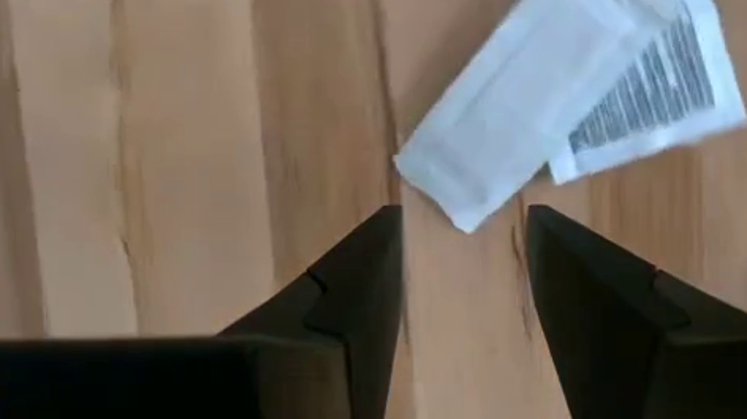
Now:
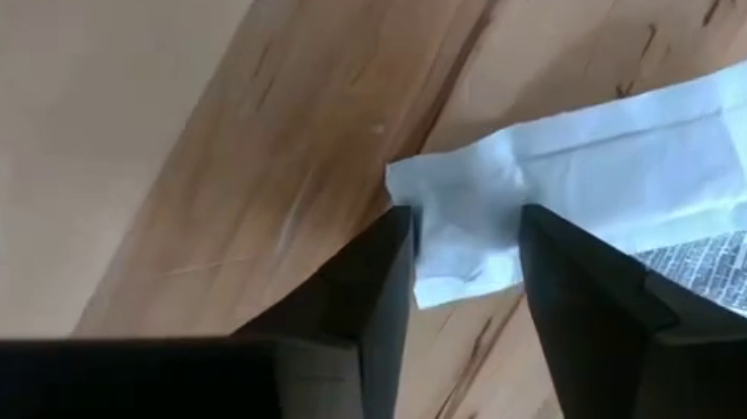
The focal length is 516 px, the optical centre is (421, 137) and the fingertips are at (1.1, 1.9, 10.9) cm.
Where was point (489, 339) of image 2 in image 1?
[520, 240]
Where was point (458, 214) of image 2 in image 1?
[449, 163]
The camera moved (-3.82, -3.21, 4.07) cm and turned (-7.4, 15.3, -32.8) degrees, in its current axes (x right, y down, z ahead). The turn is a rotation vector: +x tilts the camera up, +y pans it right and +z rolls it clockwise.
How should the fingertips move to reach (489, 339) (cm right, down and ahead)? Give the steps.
In image 1: (520, 240)
Lens distortion: small
Corrected for the turn = (520, 240) rotated by (7.4, -15.3, 32.8) degrees = (336, 173)
Disparity in y = 173 - 339 = -166 px
Pixels from centre = 173 - 137 = 36 px
Depth = (focal length * move down - pixels from centre * move ahead) / disparity = (516 * (-3.21) - 36 * 4.07) / (-166) = (-1656.36 - 146.52) / (-166) = -1802.88 / (-166) = 10.9 cm
Right of the camera = (x - centre x) * depth / focal length = (489 - 421) * 10.9 / 516 = 1.4 cm
Down from the camera = (y - centre y) * depth / focal length = (339 - 137) * 10.9 / 516 = 4.3 cm
From the fingertips = (right, down, depth) - fingertips = (1.4, 4.3, 10.9) - (1.1, 1.9, 10.9) = (0.3, 2.4, 0.0) cm
Between the fingers? no
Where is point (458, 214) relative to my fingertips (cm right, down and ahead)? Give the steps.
In image 1: (449, 163)
Lens distortion: small
Corrected for the turn = (449, 163) rotated by (7.4, -15.3, 32.8) degrees = (317, 71)
Disparity in y = 71 - 214 = -143 px
Pixels from centre = 71 - 137 = -66 px
Depth = (focal length * move down - pixels from centre * move ahead) / disparity = (516 * (-3.21) - (-66) * 4.07) / (-143) = (-1656.36 - (-268.62)) / (-143) = -1387.74 / (-143) = 9.7 cm
Right of the camera = (x - centre x) * depth / focal length = (458 - 421) * 9.7 / 516 = 0.7 cm
Down from the camera = (y - centre y) * depth / focal length = (214 - 137) * 9.7 / 516 = 1.4 cm
From the fingertips = (right, down, depth) - fingertips = (0.7, 1.4, 9.7) - (1.1, 1.9, 10.9) = (-0.4, -0.5, -1.2) cm
Between the fingers? yes
